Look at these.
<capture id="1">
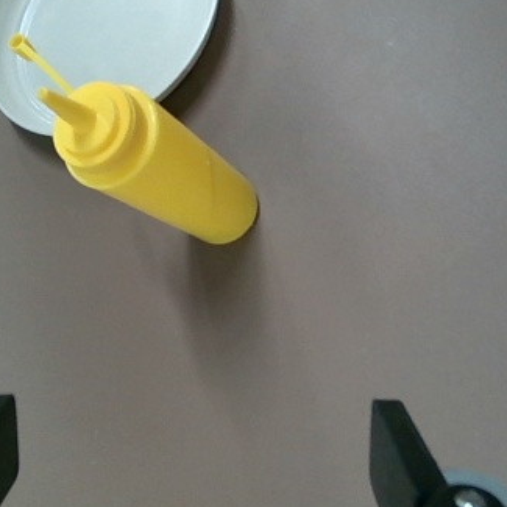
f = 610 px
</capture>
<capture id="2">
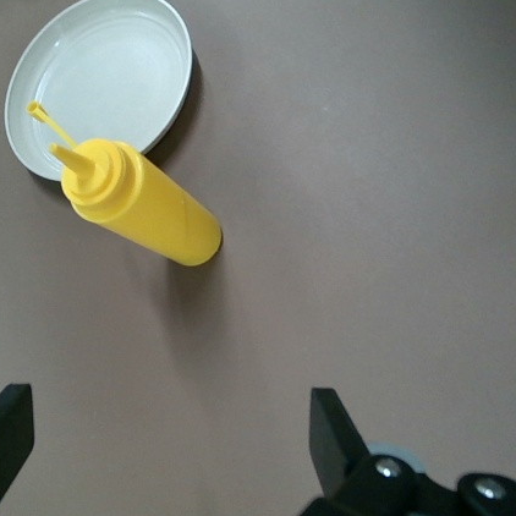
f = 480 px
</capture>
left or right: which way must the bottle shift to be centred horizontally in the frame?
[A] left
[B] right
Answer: B
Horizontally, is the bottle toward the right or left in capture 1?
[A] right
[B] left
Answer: B
